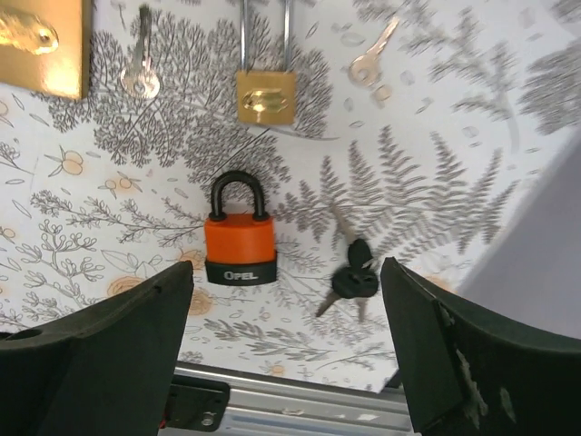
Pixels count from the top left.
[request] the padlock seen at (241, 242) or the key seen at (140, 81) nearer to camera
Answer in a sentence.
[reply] Of the key seen at (140, 81) and the padlock seen at (241, 242), the one nearer the lens is the key.
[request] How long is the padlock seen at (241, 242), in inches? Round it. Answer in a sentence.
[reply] The object referred to as the padlock seen at (241, 242) is roughly 3 inches long.
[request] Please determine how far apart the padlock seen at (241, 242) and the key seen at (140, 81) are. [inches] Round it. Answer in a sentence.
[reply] As the crow flies, the padlock seen at (241, 242) to the key seen at (140, 81) is 4 inches.
